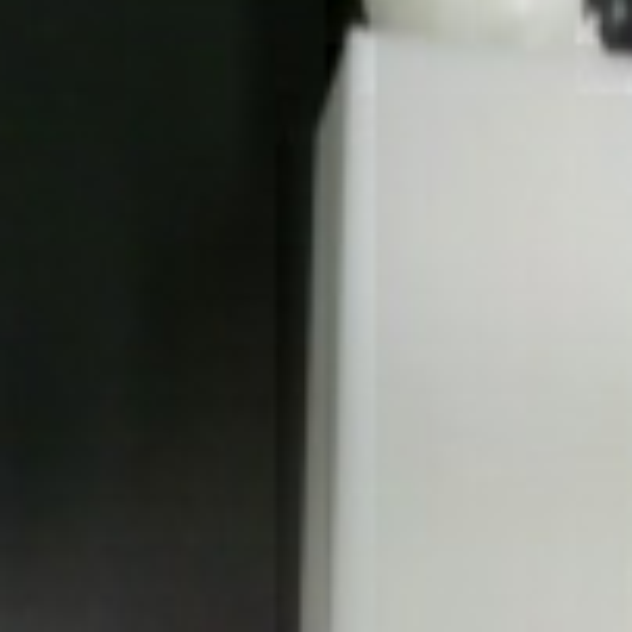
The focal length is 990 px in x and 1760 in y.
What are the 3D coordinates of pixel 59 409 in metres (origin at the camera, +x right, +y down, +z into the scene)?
(-0.030, 0.006, 0.115)

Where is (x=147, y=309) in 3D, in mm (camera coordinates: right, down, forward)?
(-20, 0, 116)

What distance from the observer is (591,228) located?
0.09m

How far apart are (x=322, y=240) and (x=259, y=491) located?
21 millimetres

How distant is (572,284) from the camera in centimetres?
9.0

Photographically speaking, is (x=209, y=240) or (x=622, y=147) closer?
(x=622, y=147)

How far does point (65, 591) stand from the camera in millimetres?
114

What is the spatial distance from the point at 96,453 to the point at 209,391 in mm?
14

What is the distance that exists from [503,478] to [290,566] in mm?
35

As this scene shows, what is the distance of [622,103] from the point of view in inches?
3.60

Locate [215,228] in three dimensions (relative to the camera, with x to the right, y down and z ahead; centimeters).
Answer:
(-1.2, -0.6, 11.8)

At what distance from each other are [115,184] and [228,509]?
1.01 inches

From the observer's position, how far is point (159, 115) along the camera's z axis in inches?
4.63

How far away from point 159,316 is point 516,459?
4.6 cm

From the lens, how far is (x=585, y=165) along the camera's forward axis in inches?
3.58

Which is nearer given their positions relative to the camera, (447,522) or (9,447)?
(447,522)

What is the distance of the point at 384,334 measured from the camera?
0.289 ft

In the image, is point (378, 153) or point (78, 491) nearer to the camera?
point (378, 153)

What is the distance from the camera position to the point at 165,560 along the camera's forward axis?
0.12m

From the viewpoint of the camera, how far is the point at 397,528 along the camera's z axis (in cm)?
8.8
